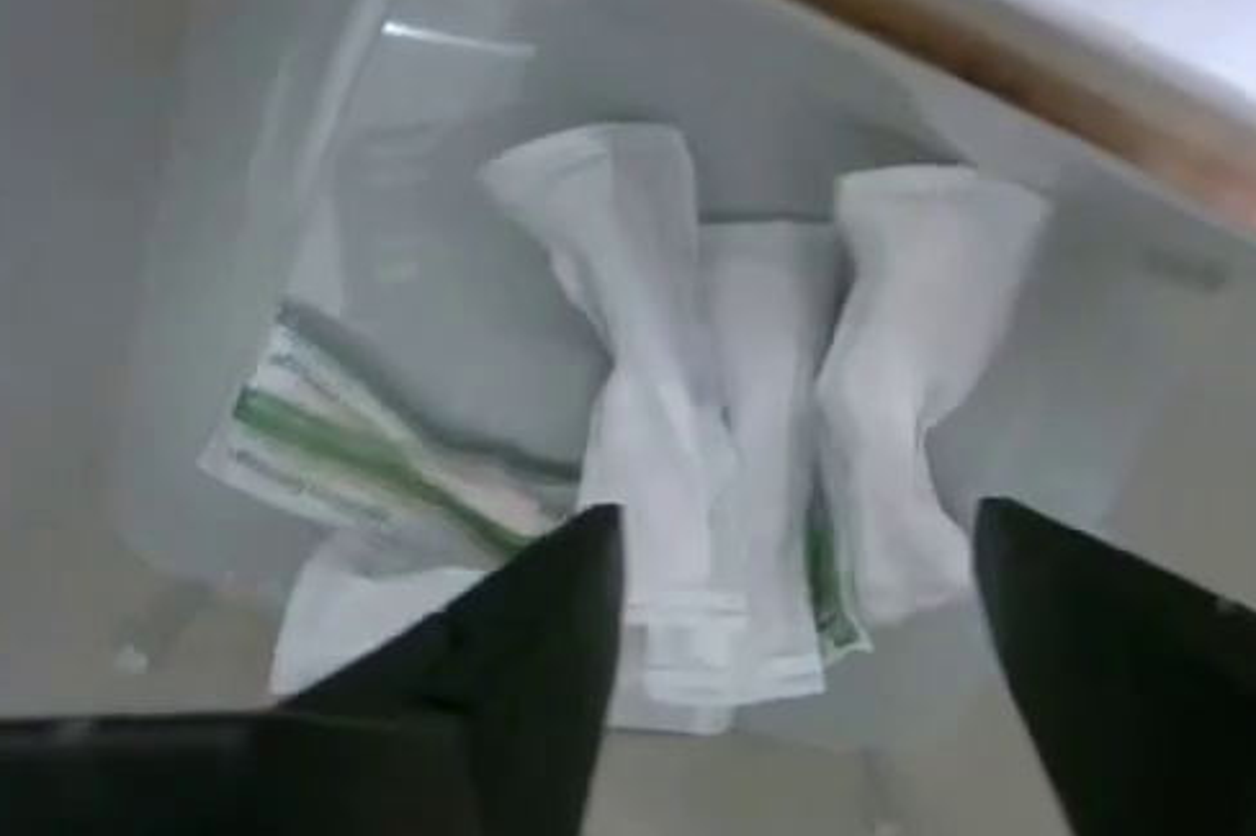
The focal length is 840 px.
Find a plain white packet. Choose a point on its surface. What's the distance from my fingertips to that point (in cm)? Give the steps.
Where the fingertips would meet: at (794, 530), depth ~ 11.0 cm
Plain white packet: at (943, 225), depth ~ 13.0 cm
Ahead = object depth - fingertip depth = 13.0 - 11.0 = 2.0 cm
Right of the fingertips ~ 2.5 cm
Down from the fingertips ~ -4.4 cm
Distance = sqrt(ahead**2 + right**2 + down**2) = sqrt(2.0**2 + 2.5**2 + (-4.4)**2) = 5.4 cm
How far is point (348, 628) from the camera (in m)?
0.146
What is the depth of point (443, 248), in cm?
13.4
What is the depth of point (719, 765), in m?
0.182
